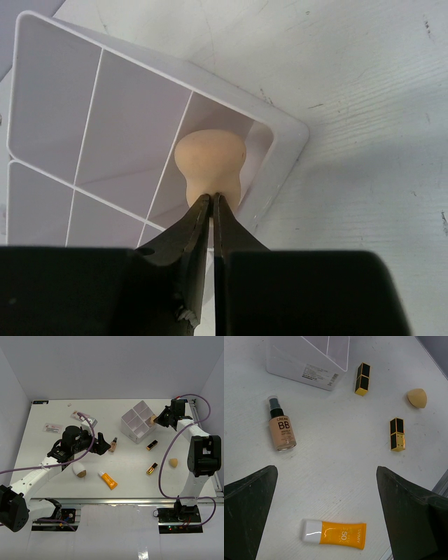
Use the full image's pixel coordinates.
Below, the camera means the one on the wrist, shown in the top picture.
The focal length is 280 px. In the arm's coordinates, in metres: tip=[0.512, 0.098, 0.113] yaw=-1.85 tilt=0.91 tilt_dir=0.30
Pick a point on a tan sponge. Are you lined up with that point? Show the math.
Tan sponge: pixel (208, 158)
Going straight down, the gripper lands at: (271, 181)
Gap right in the image ≈ 0.001 m
Gap up in the image ≈ 0.025 m
Image right, in the arm's axes = (cos(yaw), sin(yaw)) = (cos(-1.85), sin(-1.85)) = (-0.276, -0.961)
Image up, in the arm's axes = (-sin(yaw), cos(yaw)) = (0.961, -0.276)
Move = gap right × image right + gap up × image up = 0.001 × (-0.276, -0.961) + 0.025 × (0.961, -0.276) = (0.024, -0.008) m
Target = tip + move = (0.512, 0.098) + (0.024, -0.008) = (0.536, 0.090) m
Distance to move = √(0.024² + (-0.008)²) = 0.025 m
Lined up (within 0.02 m)? 0.025 ≥ 0.02, so no
